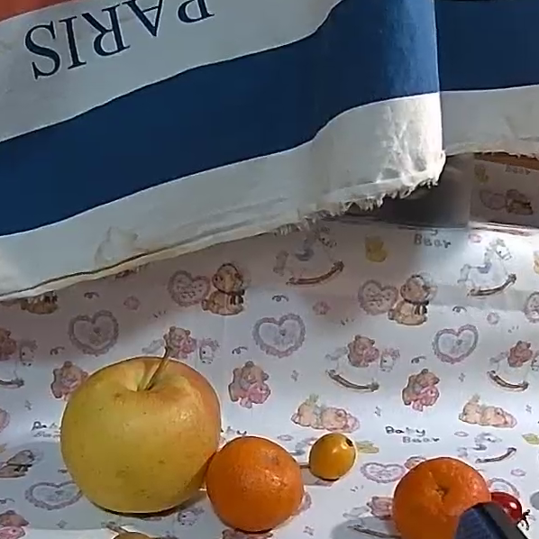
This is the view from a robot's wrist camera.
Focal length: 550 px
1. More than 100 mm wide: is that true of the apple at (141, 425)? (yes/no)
no
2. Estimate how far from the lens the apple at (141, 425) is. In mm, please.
approx. 264 mm
